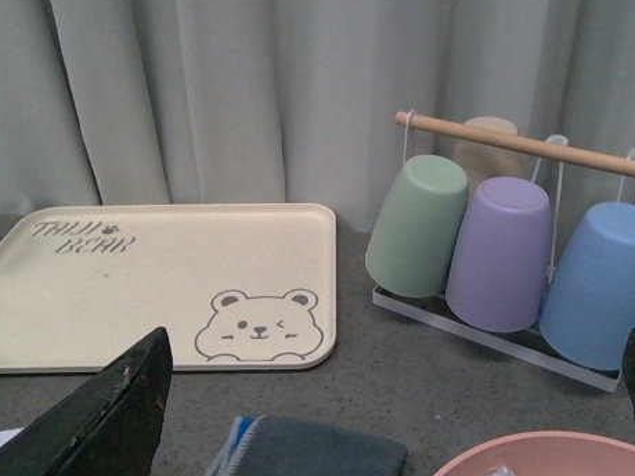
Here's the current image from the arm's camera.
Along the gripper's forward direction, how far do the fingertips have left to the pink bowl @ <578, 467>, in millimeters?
Still 117 millimeters.
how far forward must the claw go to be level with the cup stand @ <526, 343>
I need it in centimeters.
27.9 centimeters.
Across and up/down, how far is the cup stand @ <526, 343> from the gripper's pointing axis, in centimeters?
Go 15.0 centimeters to the right and 26.0 centimeters down.
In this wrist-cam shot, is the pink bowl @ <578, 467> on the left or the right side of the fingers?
Right, judging by the image.
